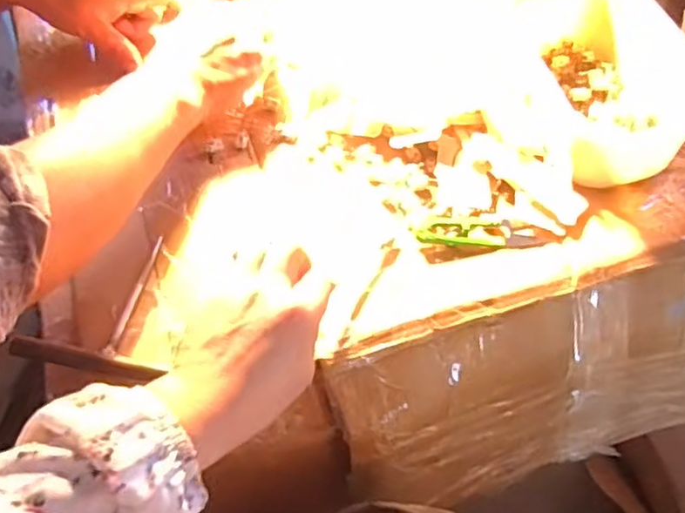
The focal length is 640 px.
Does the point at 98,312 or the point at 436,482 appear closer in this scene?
the point at 98,312

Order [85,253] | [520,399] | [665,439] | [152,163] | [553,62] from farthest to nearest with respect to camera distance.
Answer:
[665,439]
[553,62]
[520,399]
[152,163]
[85,253]

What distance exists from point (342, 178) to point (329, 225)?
5.0 centimetres

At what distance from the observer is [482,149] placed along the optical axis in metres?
0.521

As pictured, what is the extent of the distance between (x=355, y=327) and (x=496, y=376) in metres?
0.114

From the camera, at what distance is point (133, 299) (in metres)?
0.442

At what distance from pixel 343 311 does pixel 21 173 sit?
217 millimetres

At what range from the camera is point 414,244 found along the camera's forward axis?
0.479m

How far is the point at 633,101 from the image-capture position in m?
0.556

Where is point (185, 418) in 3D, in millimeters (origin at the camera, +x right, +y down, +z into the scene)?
(-75, 77, 311)

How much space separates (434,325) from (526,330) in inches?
2.87

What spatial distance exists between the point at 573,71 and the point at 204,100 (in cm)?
33.3

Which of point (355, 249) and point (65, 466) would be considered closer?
point (65, 466)

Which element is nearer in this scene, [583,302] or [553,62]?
[583,302]

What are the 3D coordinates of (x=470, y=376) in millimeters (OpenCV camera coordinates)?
(90, 85, 456)

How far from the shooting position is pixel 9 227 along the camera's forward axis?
13.12 inches

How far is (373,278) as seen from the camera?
1.514 feet

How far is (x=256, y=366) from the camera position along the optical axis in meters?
0.333

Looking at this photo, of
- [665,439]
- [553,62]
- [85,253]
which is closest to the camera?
[85,253]

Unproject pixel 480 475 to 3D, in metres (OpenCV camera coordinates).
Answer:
(0.109, 0.172, 0.513)

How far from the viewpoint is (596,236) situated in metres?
0.484

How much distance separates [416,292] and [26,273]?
0.248 m

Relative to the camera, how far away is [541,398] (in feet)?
1.621
